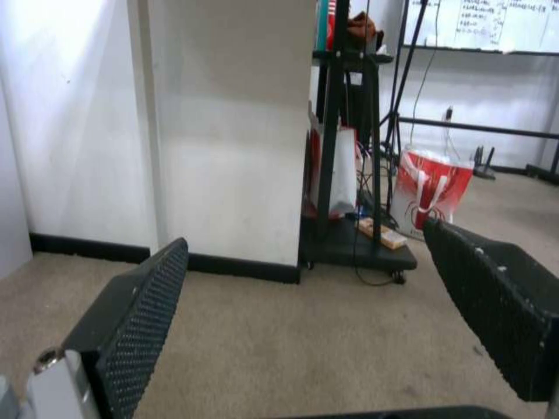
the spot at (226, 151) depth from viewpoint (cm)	84.6
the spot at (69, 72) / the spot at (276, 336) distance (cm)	81.9
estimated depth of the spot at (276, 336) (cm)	74.6
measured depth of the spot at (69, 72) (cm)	81.1
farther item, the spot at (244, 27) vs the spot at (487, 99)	spot at (487, 99)
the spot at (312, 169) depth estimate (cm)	112.1
